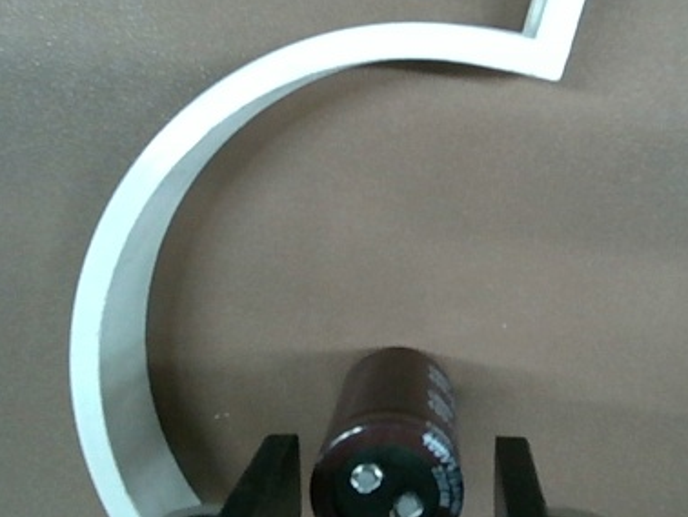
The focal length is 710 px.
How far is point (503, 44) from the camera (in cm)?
14.2
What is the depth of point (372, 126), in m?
0.17
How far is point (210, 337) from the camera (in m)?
0.18
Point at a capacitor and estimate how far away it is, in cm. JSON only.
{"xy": [388, 476], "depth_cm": 13.5}
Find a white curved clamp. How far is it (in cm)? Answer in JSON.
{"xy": [166, 175], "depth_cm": 14.5}
